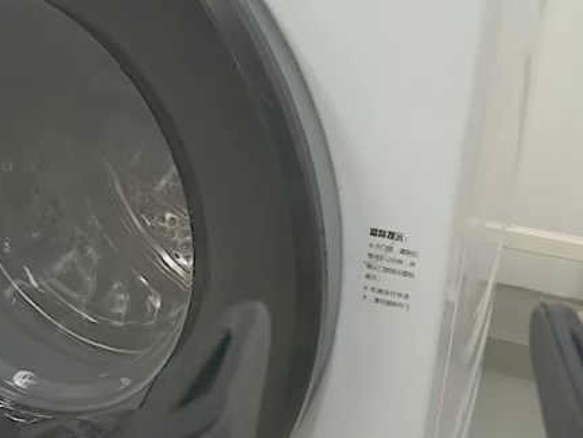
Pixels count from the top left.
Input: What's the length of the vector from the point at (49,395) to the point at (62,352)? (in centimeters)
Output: roughly 3.7 cm
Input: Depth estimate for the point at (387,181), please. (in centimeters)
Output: 36.3 cm.
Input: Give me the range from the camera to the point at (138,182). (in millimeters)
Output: Around 467 mm.
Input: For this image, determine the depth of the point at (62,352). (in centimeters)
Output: Close to 56.2 cm.
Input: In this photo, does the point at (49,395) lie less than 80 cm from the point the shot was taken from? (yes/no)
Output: Yes
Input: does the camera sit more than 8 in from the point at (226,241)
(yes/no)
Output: Yes
